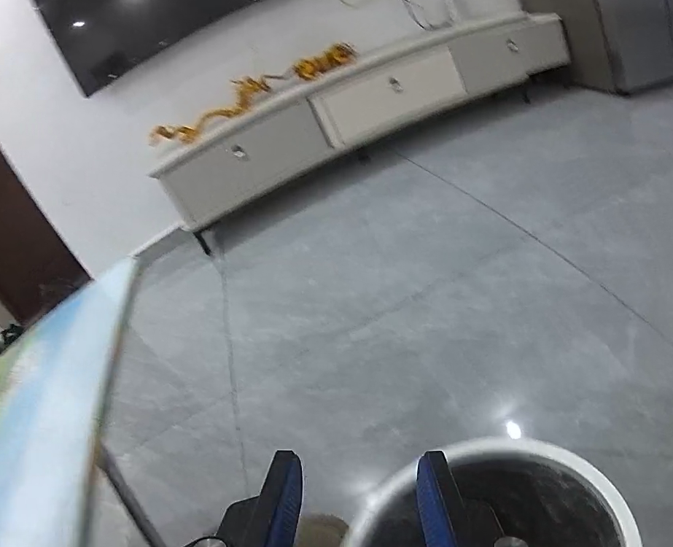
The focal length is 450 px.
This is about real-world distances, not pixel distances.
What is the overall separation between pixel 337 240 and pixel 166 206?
945 millimetres

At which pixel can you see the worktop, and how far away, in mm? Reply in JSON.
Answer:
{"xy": [31, 427], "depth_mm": 346}

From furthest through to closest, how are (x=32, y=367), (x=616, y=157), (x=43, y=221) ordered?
(x=43, y=221) > (x=616, y=157) > (x=32, y=367)

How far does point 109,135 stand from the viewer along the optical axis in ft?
5.540

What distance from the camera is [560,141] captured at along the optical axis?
1393 millimetres

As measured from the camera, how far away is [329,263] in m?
1.294

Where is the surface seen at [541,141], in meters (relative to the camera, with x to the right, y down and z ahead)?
(0.714, -0.499, 1.441)

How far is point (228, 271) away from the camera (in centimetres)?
153.4

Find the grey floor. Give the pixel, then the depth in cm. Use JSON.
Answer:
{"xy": [475, 295], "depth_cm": 94.4}

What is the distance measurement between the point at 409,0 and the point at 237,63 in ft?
2.609

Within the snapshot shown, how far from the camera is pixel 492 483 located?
37.7cm

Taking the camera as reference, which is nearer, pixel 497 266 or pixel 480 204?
pixel 497 266

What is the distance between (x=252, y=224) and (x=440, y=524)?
1758mm

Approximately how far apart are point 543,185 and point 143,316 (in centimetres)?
143.7

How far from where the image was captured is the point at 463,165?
148.4 centimetres

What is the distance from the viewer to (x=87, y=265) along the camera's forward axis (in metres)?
1.926

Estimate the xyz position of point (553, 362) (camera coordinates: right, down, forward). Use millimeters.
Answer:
(387, 149, 721)

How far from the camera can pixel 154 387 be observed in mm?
1166

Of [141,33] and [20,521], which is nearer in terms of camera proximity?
[20,521]
